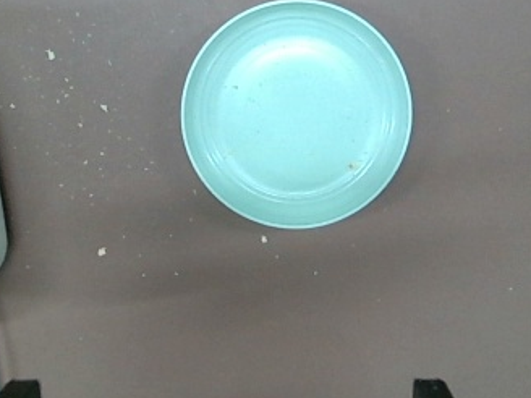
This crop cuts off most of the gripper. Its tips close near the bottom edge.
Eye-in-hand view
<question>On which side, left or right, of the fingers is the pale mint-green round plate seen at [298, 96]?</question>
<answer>Pretty sure it's right.</answer>
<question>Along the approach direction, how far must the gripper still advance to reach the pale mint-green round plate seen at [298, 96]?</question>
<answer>40cm ahead.</answer>
